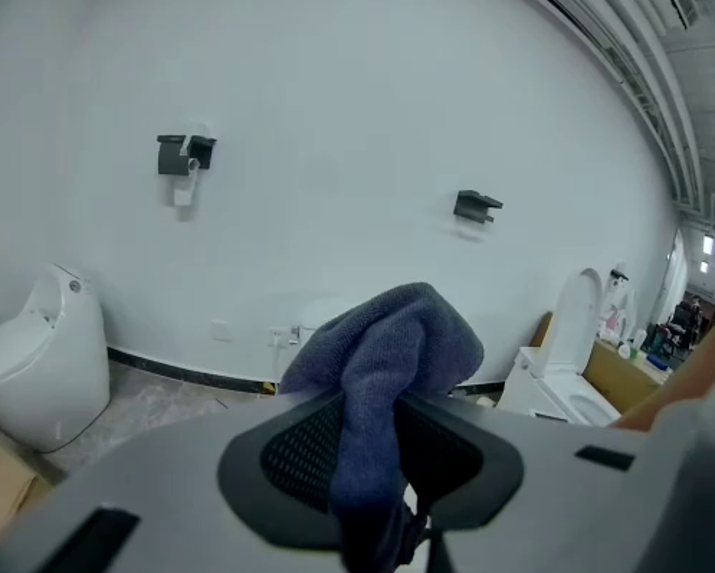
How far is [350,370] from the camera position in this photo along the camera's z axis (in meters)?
0.103

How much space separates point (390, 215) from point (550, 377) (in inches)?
39.47

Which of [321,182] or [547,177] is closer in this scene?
[321,182]

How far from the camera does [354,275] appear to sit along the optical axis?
0.850 m

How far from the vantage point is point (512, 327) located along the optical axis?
1088mm

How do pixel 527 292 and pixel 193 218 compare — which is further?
pixel 527 292

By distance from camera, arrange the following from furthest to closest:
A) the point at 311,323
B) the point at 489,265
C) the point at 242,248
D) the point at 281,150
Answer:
the point at 489,265 → the point at 242,248 → the point at 281,150 → the point at 311,323

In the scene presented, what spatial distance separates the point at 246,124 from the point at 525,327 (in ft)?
5.607

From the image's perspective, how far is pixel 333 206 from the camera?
74.9 cm

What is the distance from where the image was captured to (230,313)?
832 millimetres

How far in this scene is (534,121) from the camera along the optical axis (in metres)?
0.700

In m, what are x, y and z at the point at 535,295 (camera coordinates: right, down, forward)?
(1.033, 0.056, 1.040)

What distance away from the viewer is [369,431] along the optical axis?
0.320 ft

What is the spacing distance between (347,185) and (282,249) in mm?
333

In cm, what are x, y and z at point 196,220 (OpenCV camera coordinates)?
(-60.1, -24.3, 68.9)

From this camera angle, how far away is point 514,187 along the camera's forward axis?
0.807 m

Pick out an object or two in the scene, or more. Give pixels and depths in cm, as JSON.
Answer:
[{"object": "cloth", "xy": [387, 352], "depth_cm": 10.3}]

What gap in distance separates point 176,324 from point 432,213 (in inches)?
47.31
